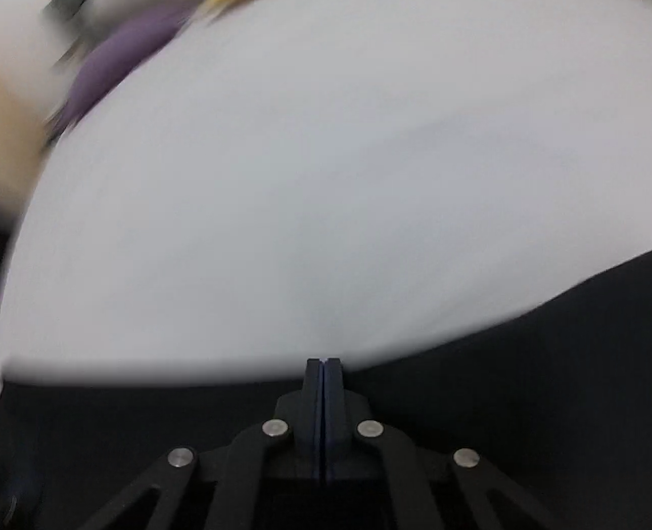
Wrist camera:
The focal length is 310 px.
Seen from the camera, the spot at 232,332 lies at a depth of 0.157 metres.
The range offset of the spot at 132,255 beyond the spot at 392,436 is 0.140 metres.
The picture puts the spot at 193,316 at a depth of 0.169 metres.
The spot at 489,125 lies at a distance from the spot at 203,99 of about 0.279 metres.
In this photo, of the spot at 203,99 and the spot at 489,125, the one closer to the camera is the spot at 489,125.
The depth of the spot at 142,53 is 0.566 metres.
